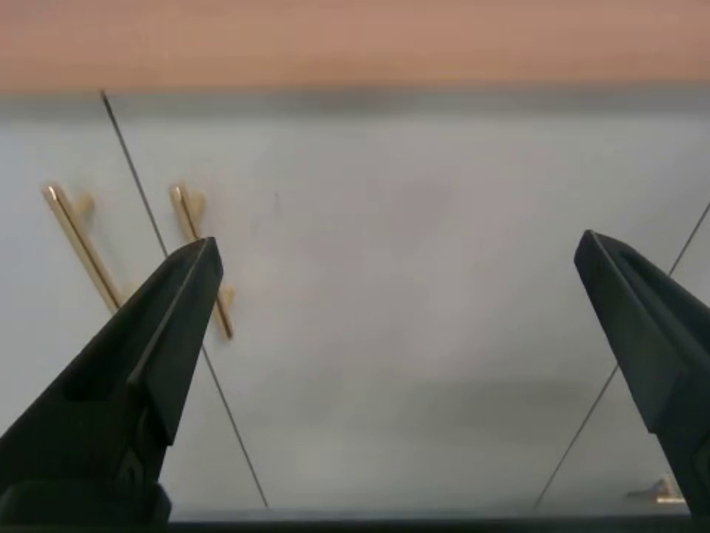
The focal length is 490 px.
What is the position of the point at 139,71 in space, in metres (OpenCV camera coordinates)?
(-0.110, -0.099, 0.246)

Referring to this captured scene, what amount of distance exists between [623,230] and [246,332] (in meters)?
0.30

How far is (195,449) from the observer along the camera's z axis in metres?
0.60

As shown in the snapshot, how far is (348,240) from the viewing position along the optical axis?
1.102 feet

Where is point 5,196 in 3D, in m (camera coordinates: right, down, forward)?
(-0.229, -0.046, 0.315)

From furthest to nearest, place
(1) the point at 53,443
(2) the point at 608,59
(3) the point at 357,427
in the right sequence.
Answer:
(3) the point at 357,427
(2) the point at 608,59
(1) the point at 53,443

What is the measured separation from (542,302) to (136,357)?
34.8 cm

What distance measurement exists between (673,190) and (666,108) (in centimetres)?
6.5

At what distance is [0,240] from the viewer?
1.131 feet

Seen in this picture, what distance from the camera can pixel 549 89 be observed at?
0.25 m

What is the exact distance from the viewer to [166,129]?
0.906 feet

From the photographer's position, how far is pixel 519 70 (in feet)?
0.78

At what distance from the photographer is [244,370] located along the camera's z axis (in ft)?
1.51

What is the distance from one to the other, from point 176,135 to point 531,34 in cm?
20.4

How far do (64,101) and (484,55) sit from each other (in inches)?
8.92

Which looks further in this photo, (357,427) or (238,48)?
(357,427)

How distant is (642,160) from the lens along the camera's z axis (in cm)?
28.4

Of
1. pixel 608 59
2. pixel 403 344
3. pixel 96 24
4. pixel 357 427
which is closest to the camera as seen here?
pixel 608 59

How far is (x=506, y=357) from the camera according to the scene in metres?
0.44

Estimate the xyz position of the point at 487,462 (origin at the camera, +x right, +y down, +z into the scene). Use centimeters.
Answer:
(17.1, 25.2, 60.8)

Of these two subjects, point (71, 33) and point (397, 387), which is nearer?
point (71, 33)

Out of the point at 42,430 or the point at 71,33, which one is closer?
the point at 42,430
